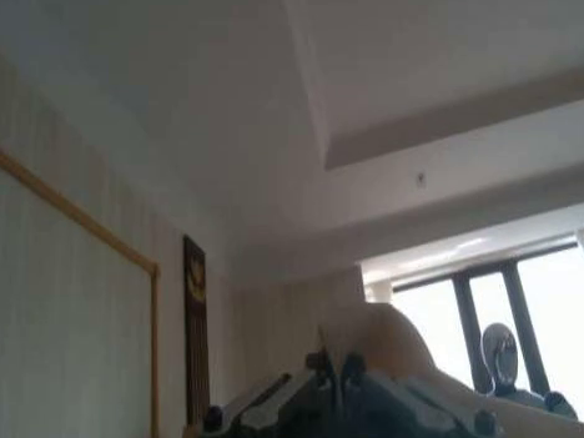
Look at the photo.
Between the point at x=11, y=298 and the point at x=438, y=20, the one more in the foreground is the point at x=11, y=298.
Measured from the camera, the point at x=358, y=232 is 3.7 meters away.
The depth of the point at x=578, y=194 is 3.4 meters.
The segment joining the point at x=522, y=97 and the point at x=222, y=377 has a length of 2.6 meters.
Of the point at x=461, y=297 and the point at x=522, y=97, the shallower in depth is the point at x=522, y=97.
